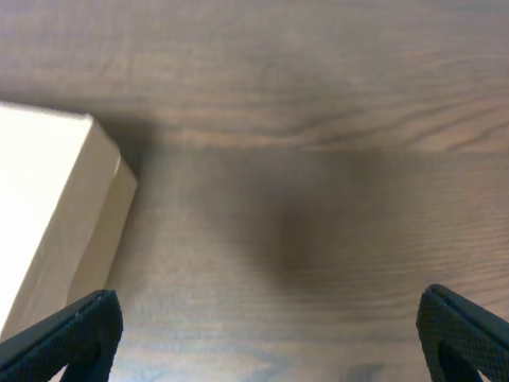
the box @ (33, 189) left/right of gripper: Left.
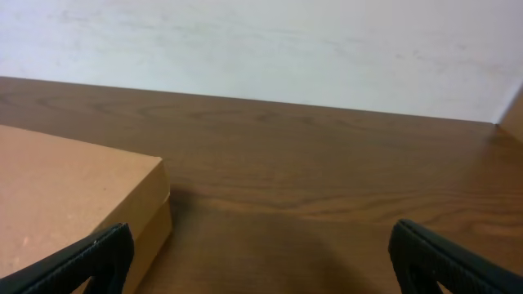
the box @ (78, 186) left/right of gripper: Left.
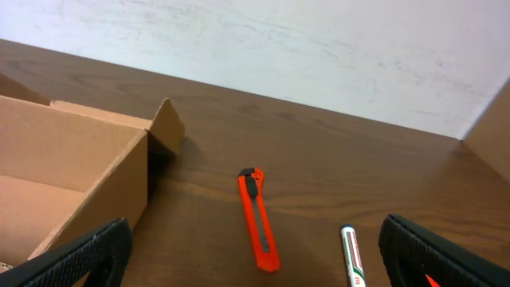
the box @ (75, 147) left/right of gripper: Left.
